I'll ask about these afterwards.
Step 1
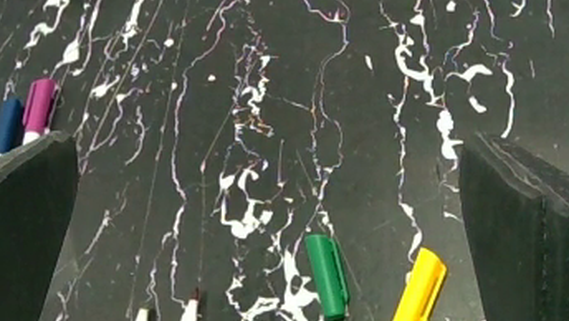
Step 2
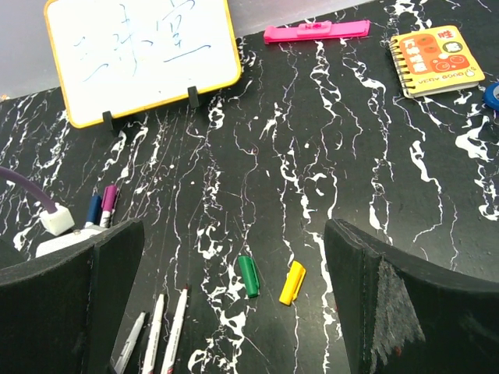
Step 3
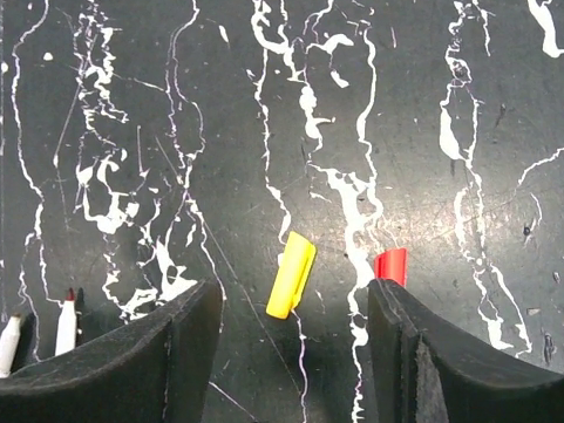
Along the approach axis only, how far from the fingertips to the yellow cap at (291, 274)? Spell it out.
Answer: Five centimetres.
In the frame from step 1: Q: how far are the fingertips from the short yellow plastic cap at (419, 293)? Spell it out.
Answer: Nineteen centimetres.
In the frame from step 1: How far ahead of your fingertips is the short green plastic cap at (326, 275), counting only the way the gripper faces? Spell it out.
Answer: Four centimetres.
